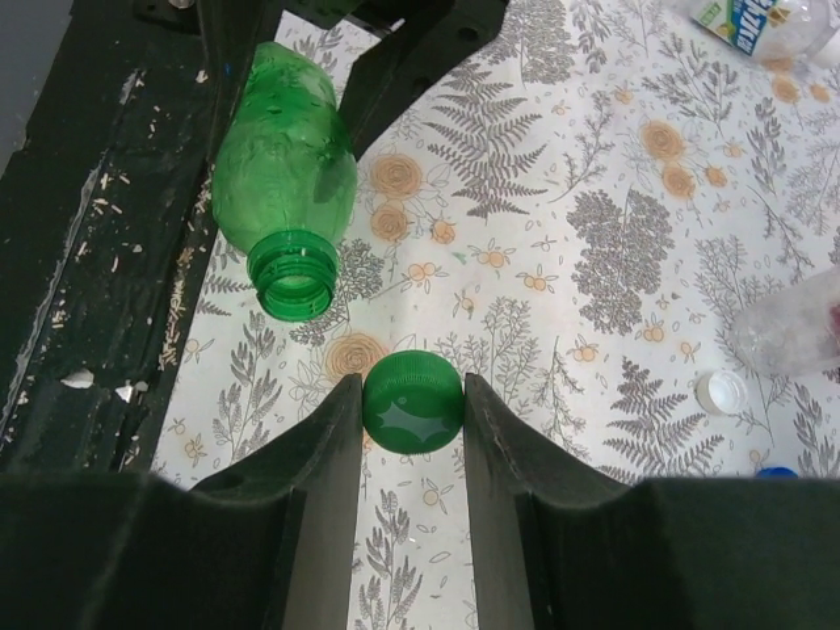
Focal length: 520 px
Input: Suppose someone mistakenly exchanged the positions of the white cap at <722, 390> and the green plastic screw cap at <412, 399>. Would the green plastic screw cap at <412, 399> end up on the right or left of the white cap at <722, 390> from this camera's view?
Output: Right
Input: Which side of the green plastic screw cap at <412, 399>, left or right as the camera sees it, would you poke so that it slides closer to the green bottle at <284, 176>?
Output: Right
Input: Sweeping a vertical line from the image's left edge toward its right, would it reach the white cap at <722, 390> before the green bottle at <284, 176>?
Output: No
